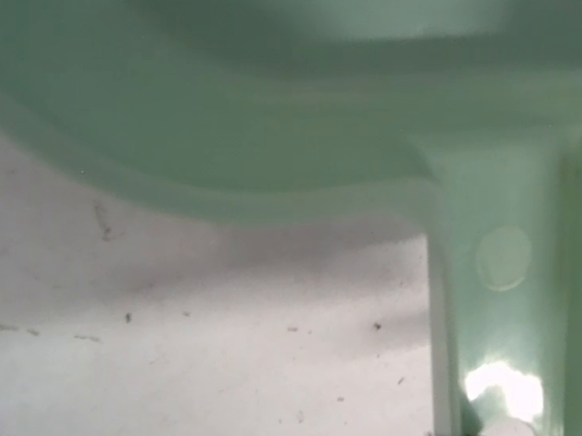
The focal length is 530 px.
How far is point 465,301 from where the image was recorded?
80mm

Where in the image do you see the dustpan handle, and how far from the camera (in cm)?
(522, 320), 8.1 cm

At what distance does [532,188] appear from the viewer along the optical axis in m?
0.073

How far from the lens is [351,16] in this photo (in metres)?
0.085

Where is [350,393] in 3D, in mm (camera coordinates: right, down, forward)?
(16, 40, 135)

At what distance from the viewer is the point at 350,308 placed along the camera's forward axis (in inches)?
4.80

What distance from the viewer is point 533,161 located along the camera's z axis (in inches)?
2.82

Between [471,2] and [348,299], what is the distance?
6.5 centimetres

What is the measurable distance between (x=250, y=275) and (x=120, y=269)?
23mm

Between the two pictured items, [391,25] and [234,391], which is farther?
[234,391]

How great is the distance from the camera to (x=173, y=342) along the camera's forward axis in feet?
0.414

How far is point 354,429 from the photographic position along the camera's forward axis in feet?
0.463

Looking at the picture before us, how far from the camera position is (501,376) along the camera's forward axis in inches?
3.31

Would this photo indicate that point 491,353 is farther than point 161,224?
No

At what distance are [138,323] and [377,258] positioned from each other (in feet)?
0.161

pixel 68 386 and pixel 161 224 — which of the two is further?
pixel 68 386

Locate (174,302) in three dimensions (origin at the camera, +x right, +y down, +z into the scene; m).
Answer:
(-0.021, 0.015, 0.121)

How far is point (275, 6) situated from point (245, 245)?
46 millimetres
